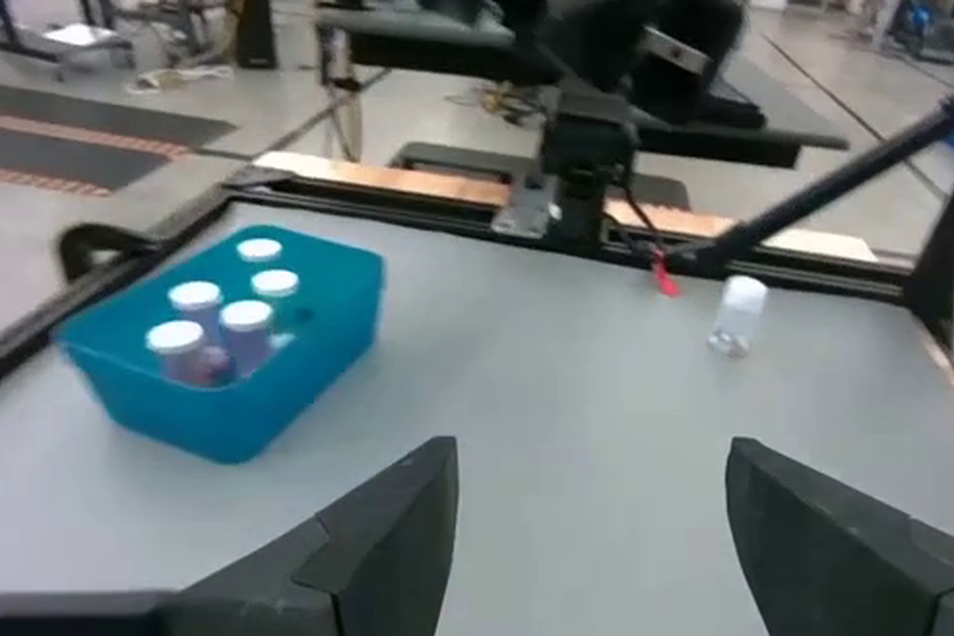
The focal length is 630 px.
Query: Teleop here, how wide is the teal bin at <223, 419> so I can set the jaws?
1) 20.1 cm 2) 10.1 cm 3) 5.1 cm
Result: 1
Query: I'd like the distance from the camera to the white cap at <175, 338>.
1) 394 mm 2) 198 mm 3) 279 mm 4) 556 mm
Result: 1
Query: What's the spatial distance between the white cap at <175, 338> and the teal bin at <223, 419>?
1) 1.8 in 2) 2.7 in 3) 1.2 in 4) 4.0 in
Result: 2
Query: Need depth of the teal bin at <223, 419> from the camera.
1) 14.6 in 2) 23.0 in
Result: 1
